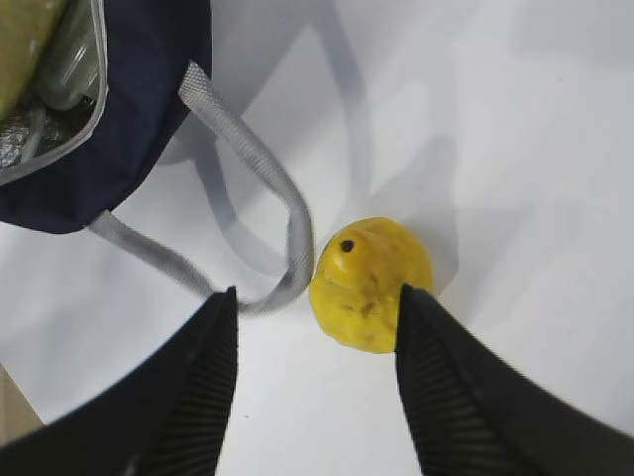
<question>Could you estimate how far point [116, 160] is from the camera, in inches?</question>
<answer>11.5 in</answer>
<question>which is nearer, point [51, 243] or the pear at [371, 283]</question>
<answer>the pear at [371, 283]</answer>
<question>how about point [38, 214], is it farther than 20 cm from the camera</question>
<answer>yes</answer>
